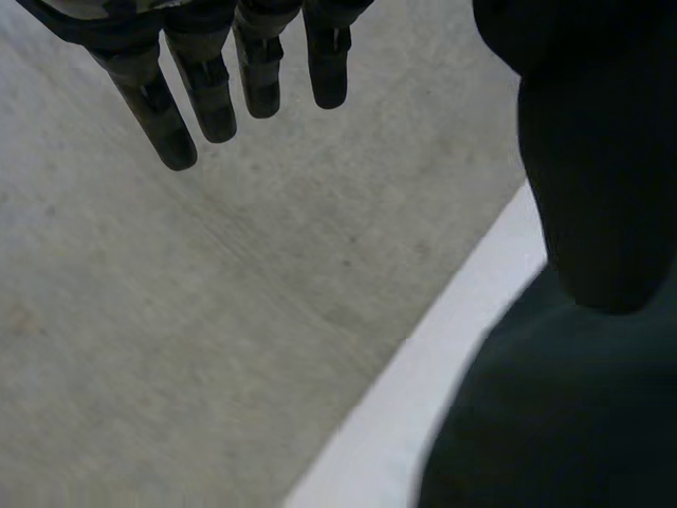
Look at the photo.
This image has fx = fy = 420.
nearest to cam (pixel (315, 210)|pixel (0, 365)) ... pixel (0, 365)
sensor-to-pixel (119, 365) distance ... 53 centimetres
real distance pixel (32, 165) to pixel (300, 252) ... 38 centimetres
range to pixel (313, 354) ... 60 centimetres
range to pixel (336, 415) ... 59 centimetres
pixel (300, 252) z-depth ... 63 centimetres
